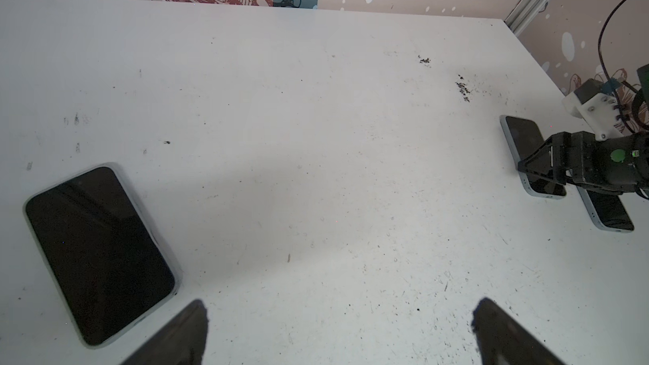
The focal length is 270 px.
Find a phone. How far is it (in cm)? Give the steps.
Pixel: (108, 266)
Edges: (65, 181), (135, 322)
Apparent size = sqrt((135 - 65)**2 + (322 - 181)**2) = 157 px
True size ~ 14.7 cm
Distance = focal length * true size / apparent size = 270 * 14.7 / 157 = 25.3 cm
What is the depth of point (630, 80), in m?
0.552
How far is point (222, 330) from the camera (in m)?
0.246
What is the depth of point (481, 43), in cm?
63.0
